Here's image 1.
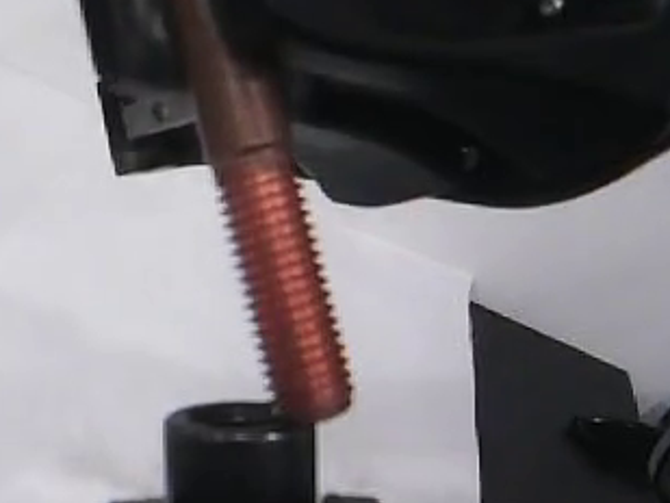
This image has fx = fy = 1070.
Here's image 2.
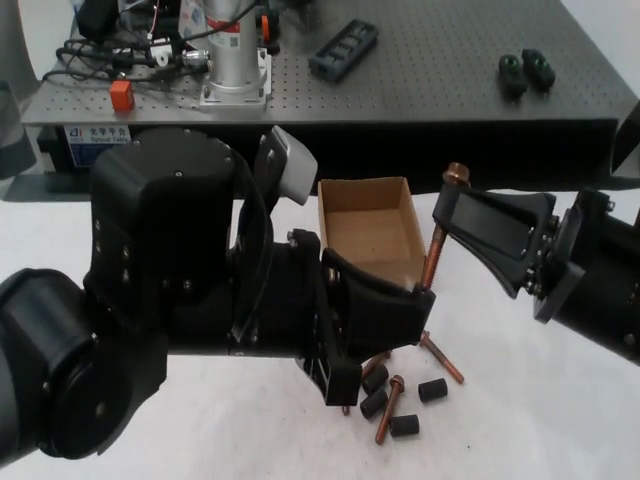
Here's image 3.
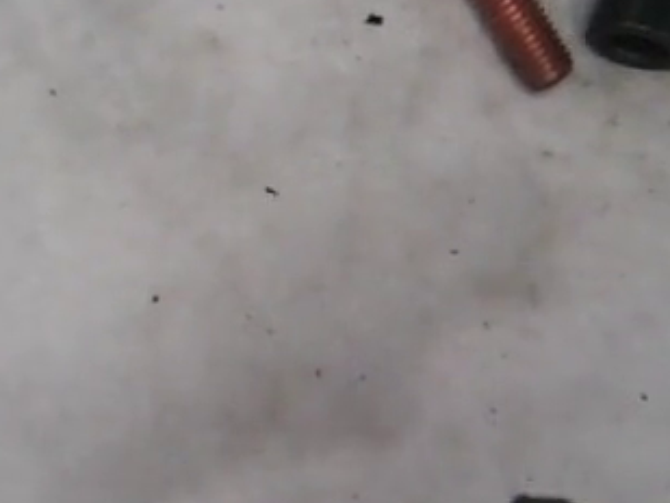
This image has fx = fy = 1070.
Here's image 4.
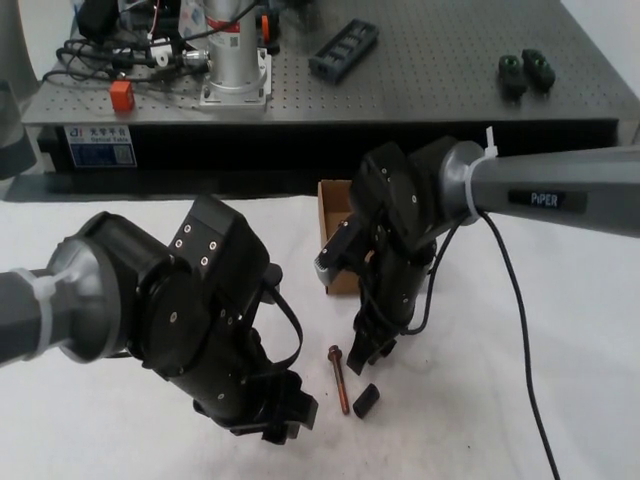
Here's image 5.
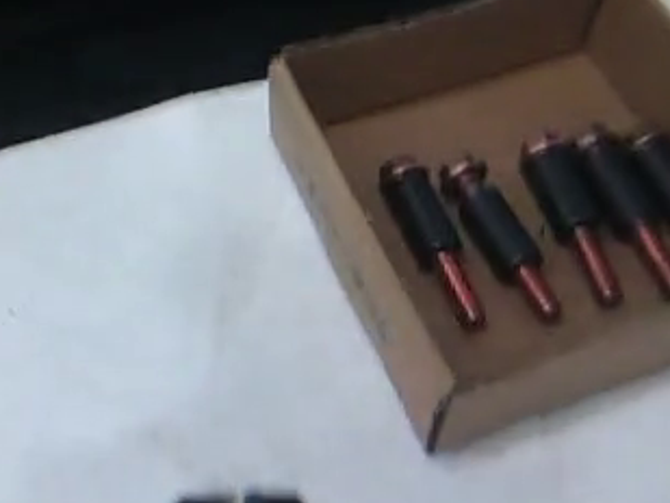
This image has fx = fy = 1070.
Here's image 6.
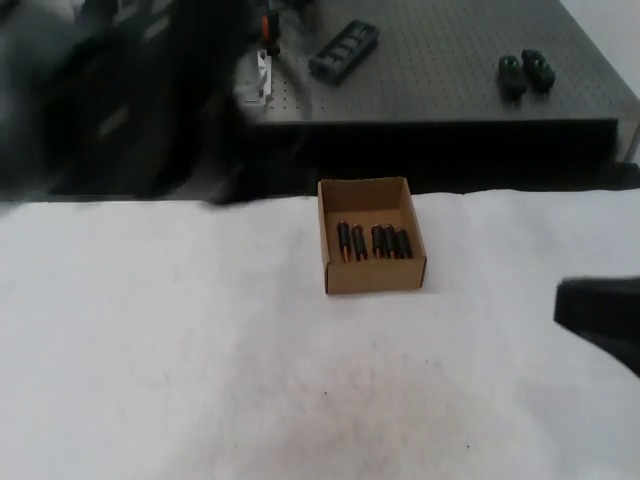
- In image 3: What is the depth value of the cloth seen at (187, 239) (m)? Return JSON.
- {"estimate_m": 0.173}
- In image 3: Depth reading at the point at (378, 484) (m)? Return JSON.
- {"estimate_m": 0.181}
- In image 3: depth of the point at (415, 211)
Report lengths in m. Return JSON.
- {"estimate_m": 0.184}
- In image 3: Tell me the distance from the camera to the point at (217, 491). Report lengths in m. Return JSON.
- {"estimate_m": 0.173}
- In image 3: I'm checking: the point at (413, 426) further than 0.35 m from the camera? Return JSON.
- {"estimate": false}
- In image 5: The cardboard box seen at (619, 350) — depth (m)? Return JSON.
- {"estimate_m": 0.379}
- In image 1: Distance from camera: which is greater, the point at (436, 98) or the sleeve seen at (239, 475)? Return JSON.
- {"estimate": "point at (436, 98)"}
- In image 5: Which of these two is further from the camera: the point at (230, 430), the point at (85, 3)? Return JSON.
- {"estimate": "point at (85, 3)"}
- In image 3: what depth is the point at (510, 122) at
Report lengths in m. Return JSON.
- {"estimate_m": 0.190}
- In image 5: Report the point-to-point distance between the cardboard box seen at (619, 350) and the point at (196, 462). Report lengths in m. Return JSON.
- {"estimate_m": 0.153}
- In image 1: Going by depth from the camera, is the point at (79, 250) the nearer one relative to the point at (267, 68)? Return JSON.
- {"estimate": false}
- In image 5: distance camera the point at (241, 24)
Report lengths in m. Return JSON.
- {"estimate_m": 0.513}
